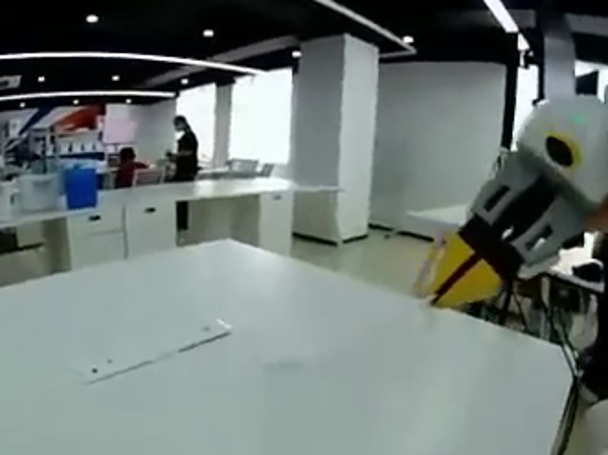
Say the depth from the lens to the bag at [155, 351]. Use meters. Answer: 0.605 meters
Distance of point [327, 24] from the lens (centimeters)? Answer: 432.7 centimeters
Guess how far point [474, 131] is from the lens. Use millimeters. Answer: 4451 millimeters
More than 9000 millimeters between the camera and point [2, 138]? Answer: no
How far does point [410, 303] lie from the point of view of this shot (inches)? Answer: 34.8 inches
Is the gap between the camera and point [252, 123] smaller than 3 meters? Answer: no
